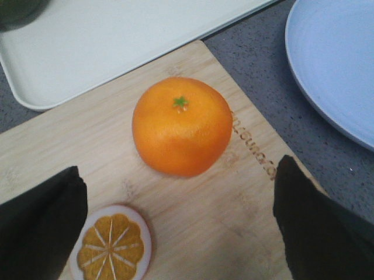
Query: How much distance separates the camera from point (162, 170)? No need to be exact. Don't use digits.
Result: Two hundred five millimetres
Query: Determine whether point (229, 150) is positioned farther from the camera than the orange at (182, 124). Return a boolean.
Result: True
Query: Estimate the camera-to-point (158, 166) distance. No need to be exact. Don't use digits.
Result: Two hundred three millimetres
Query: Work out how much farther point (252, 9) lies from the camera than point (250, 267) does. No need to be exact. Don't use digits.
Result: One hundred nine millimetres
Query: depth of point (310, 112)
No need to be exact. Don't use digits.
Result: Two hundred sixty-eight millimetres
